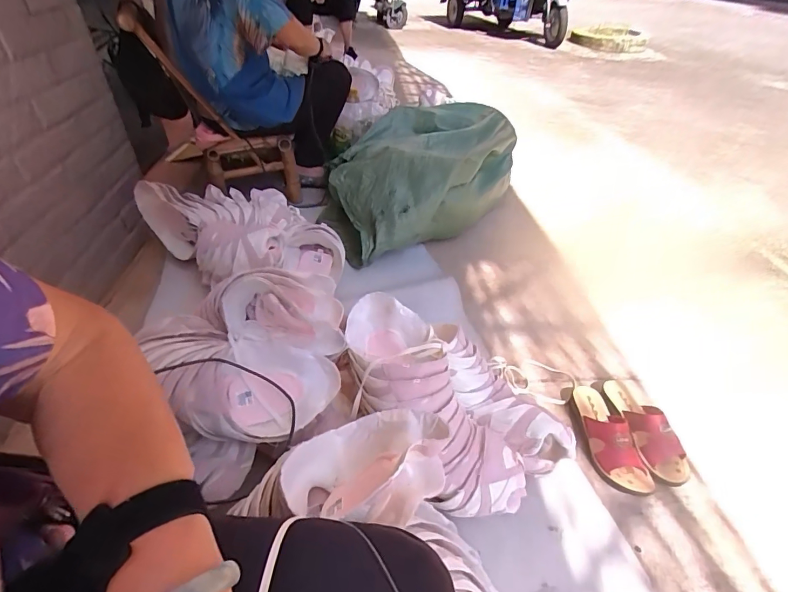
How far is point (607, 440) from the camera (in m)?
0.80
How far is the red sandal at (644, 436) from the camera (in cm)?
86.6
